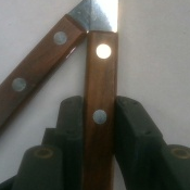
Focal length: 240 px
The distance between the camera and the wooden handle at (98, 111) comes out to 8.9 centimetres.
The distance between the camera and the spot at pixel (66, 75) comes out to 11.2 centimetres.
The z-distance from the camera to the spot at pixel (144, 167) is 7.3 centimetres.
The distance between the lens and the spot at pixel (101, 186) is 8.7 centimetres.
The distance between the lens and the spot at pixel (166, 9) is 11.6 centimetres.
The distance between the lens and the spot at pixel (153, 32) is 11.5 centimetres.
